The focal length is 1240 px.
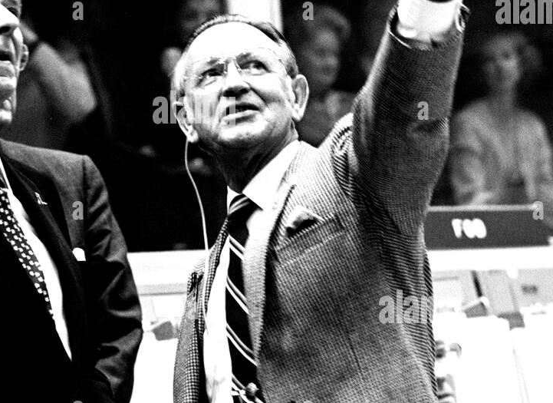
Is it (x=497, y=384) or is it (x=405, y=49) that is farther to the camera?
(x=497, y=384)

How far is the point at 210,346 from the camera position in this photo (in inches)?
75.9

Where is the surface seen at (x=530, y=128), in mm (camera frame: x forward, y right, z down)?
(5185, 1041, -301)

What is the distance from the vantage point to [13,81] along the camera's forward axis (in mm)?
1962

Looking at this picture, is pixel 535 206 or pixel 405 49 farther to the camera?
pixel 535 206

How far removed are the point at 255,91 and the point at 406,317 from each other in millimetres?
429

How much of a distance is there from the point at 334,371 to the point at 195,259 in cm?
154

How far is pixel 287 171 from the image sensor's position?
76.4 inches

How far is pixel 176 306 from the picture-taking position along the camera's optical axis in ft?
9.81

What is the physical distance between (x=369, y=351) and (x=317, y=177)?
0.88 ft

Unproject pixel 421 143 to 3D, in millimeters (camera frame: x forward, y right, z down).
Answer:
(1721, 198, -79)

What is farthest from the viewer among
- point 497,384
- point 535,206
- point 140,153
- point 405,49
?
point 535,206

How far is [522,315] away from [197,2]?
144 cm

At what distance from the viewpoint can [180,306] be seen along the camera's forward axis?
118 inches

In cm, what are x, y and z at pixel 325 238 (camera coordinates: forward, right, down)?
(184, 7, 5)

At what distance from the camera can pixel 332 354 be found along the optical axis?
5.96 ft

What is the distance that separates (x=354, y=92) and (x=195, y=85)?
6.71ft

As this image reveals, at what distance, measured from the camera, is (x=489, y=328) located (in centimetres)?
317

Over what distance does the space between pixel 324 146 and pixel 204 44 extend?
30 centimetres

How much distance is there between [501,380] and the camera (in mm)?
3120

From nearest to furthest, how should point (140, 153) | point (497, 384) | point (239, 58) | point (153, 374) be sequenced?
point (239, 58)
point (153, 374)
point (497, 384)
point (140, 153)

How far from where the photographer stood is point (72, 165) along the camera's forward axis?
2.24m

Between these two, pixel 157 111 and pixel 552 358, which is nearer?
pixel 552 358
